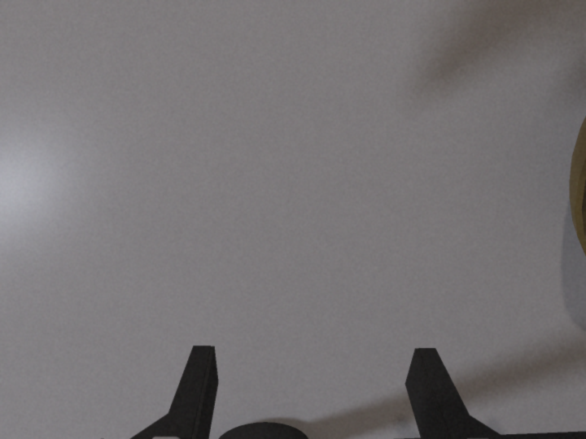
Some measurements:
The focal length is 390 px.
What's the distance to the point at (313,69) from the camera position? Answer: That's 18.3 centimetres.
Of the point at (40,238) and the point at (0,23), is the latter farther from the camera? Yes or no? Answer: No
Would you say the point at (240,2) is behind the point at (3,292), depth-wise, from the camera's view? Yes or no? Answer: No
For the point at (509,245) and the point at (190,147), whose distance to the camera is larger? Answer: The point at (509,245) lies farther out.
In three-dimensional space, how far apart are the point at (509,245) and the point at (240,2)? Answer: Around 20.9 centimetres.
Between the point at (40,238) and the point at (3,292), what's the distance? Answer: approx 5.4 centimetres
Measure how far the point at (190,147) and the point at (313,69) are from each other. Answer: roughly 7.3 centimetres
